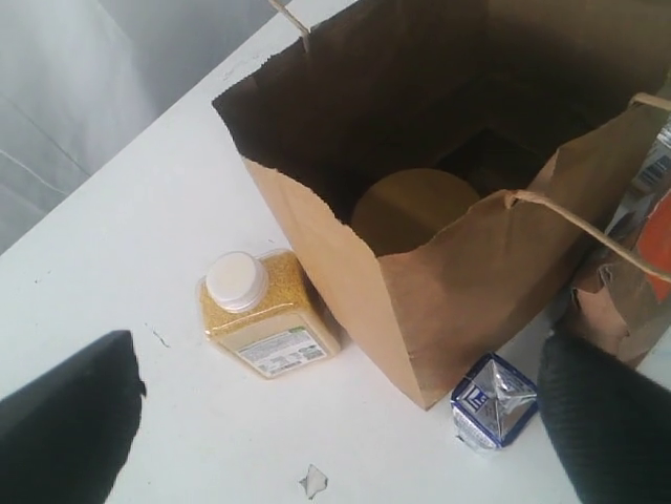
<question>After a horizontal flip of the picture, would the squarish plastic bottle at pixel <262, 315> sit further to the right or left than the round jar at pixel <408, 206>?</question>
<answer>Right</answer>
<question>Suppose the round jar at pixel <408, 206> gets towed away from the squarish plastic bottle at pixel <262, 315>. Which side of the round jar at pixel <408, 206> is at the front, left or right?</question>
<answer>Right</answer>
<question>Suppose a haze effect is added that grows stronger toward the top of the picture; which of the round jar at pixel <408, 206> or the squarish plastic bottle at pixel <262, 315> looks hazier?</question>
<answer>The round jar</answer>
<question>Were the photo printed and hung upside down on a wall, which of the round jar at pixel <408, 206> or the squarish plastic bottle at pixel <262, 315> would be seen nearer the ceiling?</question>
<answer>The squarish plastic bottle</answer>
